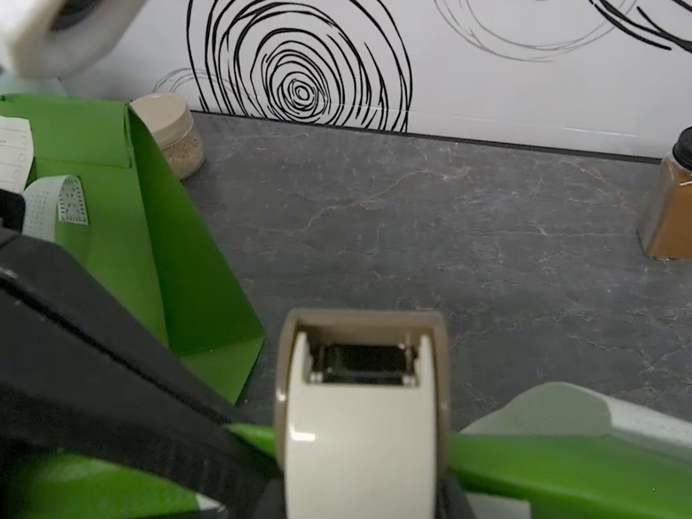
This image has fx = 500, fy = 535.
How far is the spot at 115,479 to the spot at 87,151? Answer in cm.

Approximately 20.4 centimetres

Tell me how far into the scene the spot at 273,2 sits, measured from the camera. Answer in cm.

Approximately 58.2 centimetres

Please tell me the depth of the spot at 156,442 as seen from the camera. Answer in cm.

Approximately 9.8 centimetres

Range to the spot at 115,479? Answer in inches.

Approximately 4.5 inches

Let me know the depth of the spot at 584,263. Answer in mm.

Approximately 443 millimetres

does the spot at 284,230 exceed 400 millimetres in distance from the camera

Yep

